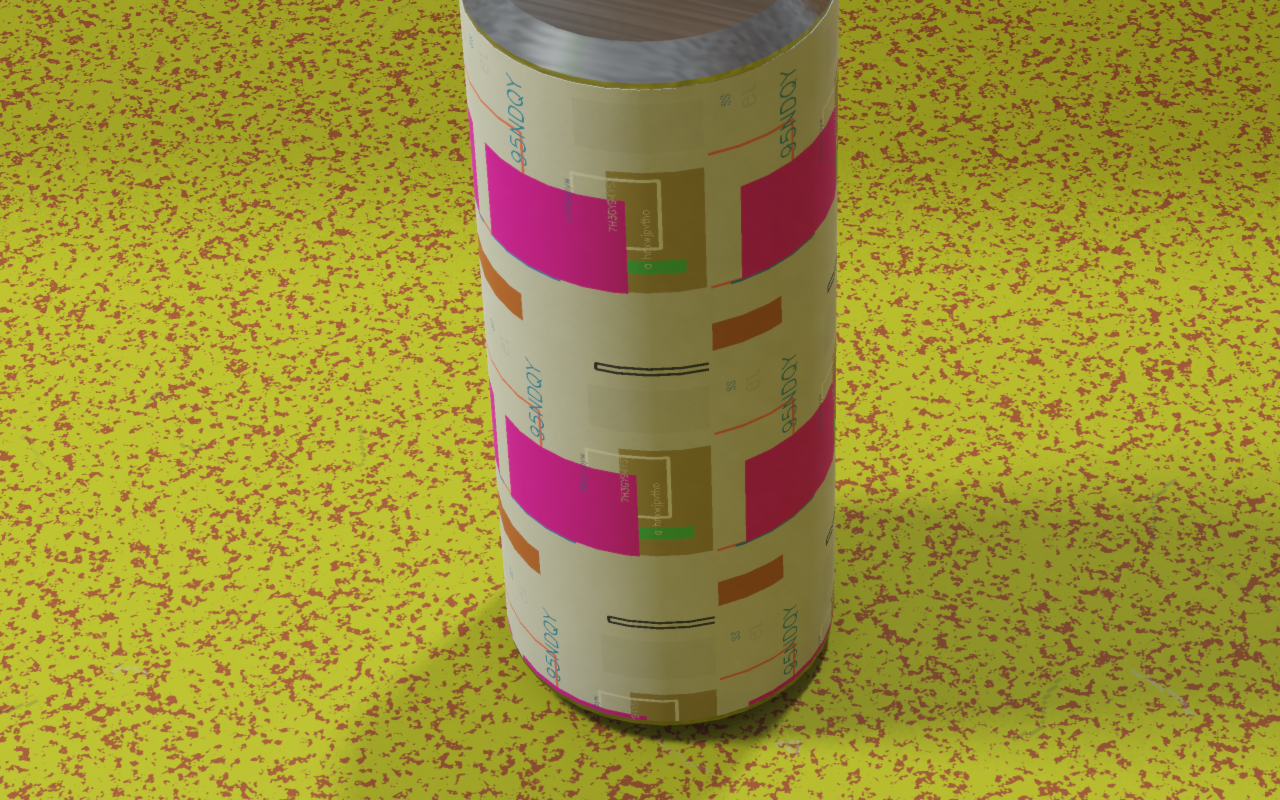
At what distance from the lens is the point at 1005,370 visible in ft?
2.092

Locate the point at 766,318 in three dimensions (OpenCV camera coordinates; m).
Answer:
(0.018, -0.012, 0.522)

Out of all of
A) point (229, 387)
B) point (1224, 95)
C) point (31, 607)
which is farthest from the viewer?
point (1224, 95)

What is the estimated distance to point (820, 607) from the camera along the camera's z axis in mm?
575

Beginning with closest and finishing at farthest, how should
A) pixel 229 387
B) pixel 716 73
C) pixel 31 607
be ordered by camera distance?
pixel 716 73, pixel 31 607, pixel 229 387

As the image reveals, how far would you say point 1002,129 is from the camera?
0.688 m

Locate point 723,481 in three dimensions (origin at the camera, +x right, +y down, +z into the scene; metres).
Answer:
(0.012, 0.012, 0.538)

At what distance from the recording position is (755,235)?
51.0 centimetres

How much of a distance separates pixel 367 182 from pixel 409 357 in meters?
0.051

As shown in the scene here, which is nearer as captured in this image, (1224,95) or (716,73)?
(716,73)

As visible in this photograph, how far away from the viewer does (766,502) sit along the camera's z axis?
546 millimetres

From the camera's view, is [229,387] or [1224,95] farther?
[1224,95]

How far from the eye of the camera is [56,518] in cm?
61.7

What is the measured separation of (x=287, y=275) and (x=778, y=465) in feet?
0.494

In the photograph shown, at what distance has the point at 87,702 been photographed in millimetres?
585

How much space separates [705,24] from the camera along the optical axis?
0.490m

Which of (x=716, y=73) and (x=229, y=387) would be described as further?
(x=229, y=387)

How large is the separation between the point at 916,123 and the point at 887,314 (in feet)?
0.184

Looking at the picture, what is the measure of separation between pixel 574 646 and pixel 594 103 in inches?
4.28

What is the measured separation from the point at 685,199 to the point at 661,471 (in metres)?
0.051

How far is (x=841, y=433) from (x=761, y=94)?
142 mm

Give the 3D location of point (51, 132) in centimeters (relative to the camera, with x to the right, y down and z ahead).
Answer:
(-11.3, -5.1, 69.7)

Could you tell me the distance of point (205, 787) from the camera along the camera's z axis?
57.0 centimetres
